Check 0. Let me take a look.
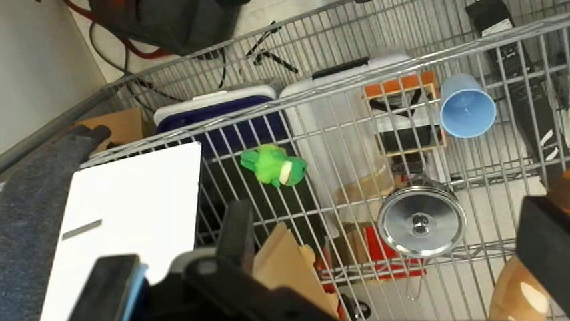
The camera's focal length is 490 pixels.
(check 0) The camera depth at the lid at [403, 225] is 58.0 cm.
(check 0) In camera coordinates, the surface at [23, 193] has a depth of 69.3 cm.
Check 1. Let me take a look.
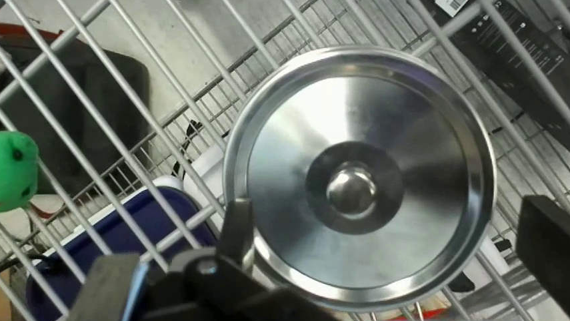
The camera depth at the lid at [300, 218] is 19.6 cm.
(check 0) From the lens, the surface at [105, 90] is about 134.5 cm away.
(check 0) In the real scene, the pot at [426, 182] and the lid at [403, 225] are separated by 5.9 cm, point to point.
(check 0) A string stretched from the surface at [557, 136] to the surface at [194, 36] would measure 84.1 cm.
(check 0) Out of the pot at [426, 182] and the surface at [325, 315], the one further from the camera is the pot at [426, 182].
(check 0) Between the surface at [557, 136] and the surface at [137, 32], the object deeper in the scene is the surface at [137, 32].
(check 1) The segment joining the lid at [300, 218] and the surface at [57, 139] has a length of 80.8 cm.
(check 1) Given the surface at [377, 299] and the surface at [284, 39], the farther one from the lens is the surface at [284, 39].
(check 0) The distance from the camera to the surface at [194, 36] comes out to 120.7 cm.
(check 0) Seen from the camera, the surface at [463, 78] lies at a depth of 47.8 cm.
